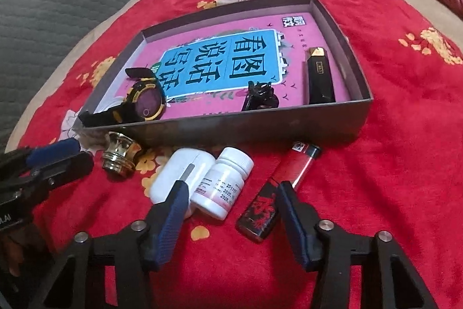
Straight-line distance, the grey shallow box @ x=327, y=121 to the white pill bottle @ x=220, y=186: 84 mm.
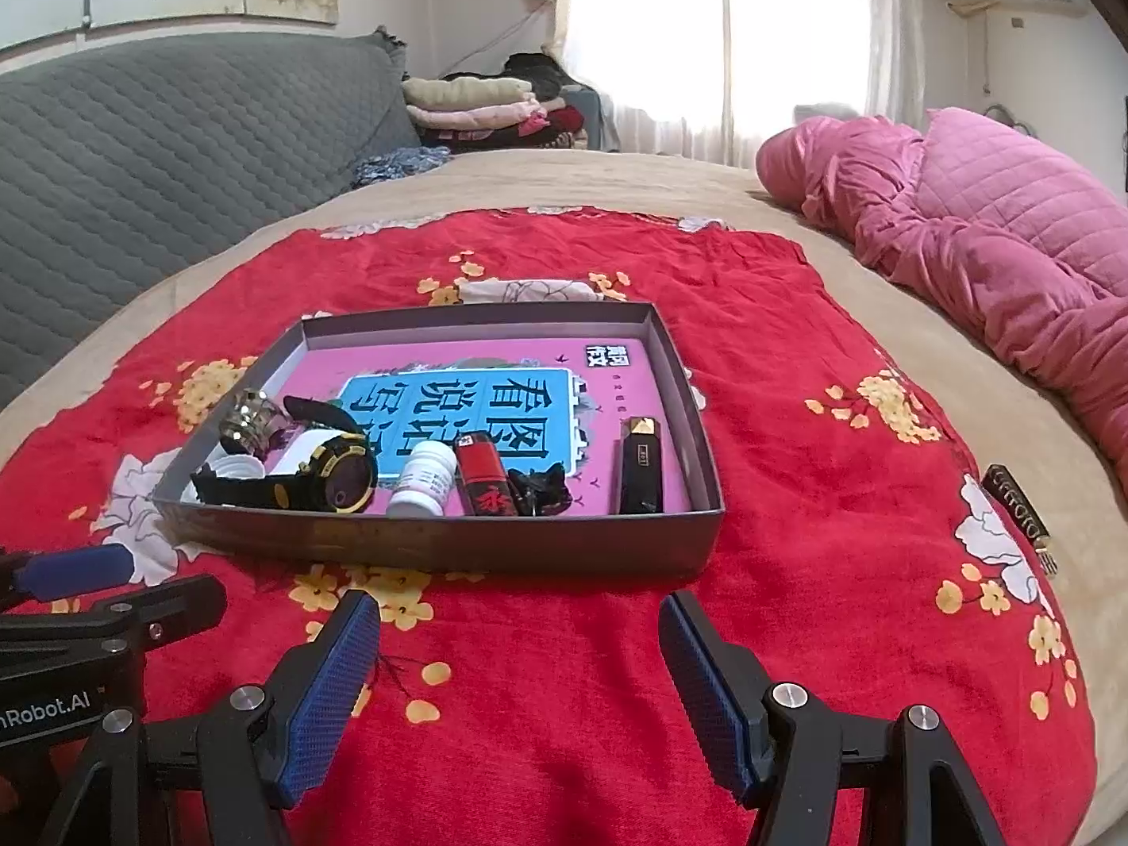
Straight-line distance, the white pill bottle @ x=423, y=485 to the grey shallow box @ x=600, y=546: 85 mm.
